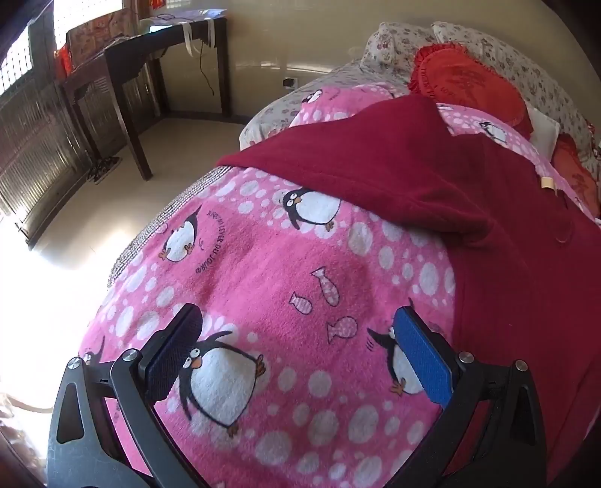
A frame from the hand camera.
Tell me how far into the scene the dark red garment at (488, 233) sits, measured from the camera. I need it in metres. Round it. Around 0.13 meters.
What's the additional depth of point (106, 195) compared with point (447, 321) in metres? Round it. Around 0.89 meters.
please estimate depth for point (410, 320)
I need it in metres. Round it. Around 0.09 meters.
Is point (261, 267) less than 0.07 meters from the camera? No.
Distance between point (410, 320) and the dark red garment at (488, 233) please
I need it in metres. Round it. Around 0.11 meters.
how far away is point (313, 415) from the camera in this shot
I need it in metres. Round it. Around 0.09 meters.
